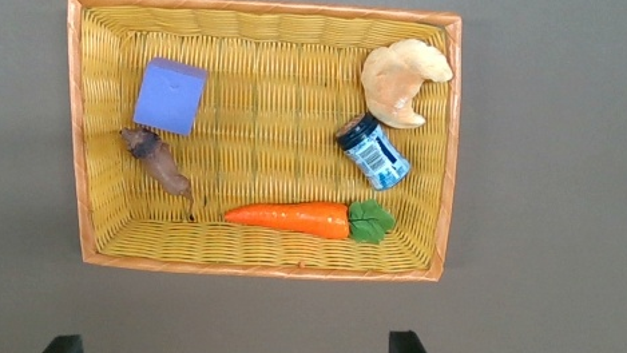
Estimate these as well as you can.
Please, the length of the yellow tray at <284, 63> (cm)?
39.5 centimetres.
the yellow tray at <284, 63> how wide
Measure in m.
0.282 metres.
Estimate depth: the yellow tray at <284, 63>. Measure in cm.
57.9 centimetres.
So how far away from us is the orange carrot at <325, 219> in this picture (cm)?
58.4 centimetres.
